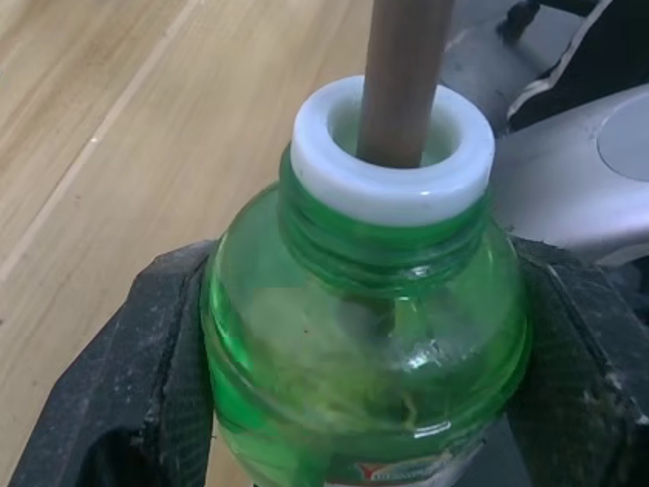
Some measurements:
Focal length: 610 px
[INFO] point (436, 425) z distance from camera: 0.071 metres.
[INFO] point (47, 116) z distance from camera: 0.217 metres.
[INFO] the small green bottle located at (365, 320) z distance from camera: 0.068 metres.
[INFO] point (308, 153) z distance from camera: 0.063 metres.
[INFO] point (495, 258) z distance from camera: 0.077 metres.
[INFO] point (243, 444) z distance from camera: 0.080 metres.
